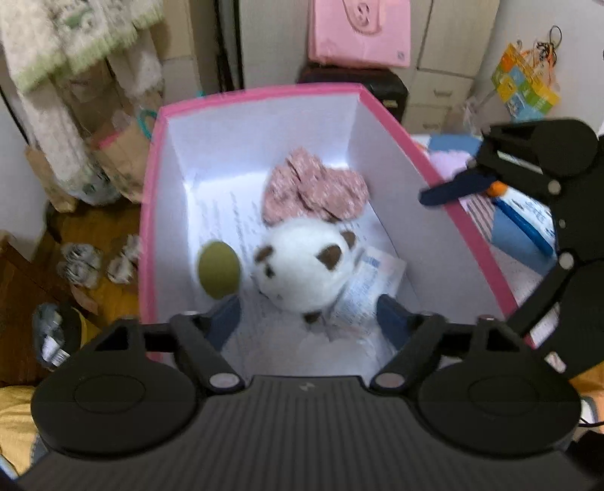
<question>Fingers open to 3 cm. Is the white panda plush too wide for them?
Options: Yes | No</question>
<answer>Yes</answer>
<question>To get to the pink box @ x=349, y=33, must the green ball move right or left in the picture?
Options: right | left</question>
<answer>right</answer>
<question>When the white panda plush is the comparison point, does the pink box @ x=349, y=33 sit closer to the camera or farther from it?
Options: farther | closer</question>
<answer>farther</answer>
